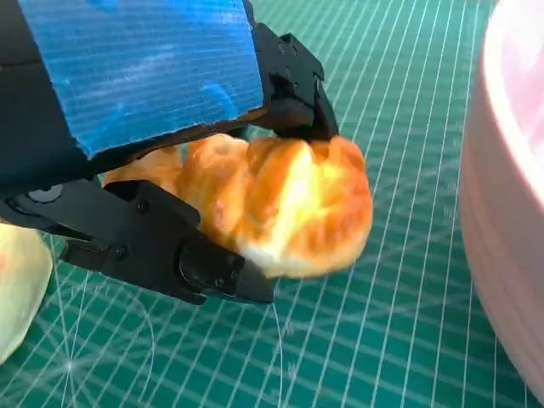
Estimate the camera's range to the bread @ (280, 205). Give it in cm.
11.5 centimeters.

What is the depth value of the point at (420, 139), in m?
0.190 meters.

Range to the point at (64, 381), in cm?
13.1 centimeters.

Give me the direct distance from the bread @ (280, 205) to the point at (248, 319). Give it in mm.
55 millimeters.

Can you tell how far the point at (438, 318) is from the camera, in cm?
13.3 centimeters.

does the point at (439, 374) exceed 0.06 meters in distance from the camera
Yes.

